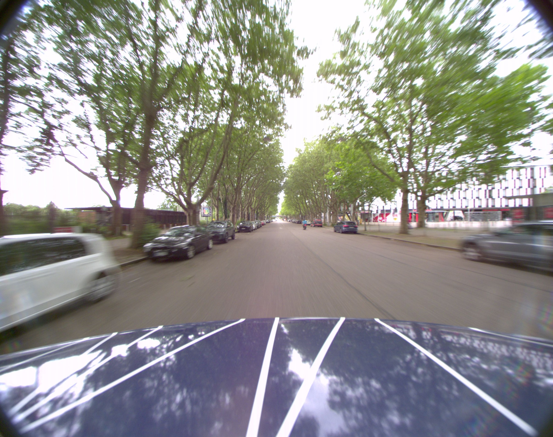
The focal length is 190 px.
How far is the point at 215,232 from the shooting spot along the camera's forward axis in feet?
43.5

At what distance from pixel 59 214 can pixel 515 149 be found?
37.5m

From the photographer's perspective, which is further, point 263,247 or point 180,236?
point 263,247

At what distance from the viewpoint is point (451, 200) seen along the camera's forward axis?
67.7m

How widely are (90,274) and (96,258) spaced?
1.20ft

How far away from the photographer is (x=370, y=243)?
44.5 ft

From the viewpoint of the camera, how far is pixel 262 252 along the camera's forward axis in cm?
980

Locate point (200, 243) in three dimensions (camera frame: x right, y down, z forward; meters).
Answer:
(-3.82, 1.14, 9.68)

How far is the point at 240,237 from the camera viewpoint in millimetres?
19985

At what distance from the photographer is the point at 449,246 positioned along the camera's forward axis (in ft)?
37.1

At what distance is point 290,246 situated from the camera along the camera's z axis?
11.9 m

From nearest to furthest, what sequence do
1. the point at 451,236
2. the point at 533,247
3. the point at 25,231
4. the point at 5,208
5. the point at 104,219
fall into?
1. the point at 533,247
2. the point at 5,208
3. the point at 25,231
4. the point at 451,236
5. the point at 104,219

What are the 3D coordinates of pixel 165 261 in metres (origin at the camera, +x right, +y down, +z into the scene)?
(-4.36, 1.58, 7.57)

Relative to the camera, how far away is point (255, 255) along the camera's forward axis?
30.4 feet

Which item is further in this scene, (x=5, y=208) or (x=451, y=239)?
(x=451, y=239)

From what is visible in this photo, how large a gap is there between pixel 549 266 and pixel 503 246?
3.76ft

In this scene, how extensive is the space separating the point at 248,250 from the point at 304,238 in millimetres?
7687

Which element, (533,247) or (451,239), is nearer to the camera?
(533,247)

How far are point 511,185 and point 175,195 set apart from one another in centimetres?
10015

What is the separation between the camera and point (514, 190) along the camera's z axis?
6454cm

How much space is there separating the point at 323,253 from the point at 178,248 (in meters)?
6.43

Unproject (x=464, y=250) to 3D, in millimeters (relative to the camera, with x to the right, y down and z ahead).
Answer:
(7265, 1174, 7566)

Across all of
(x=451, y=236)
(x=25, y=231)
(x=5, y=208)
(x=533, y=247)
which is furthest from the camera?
(x=451, y=236)
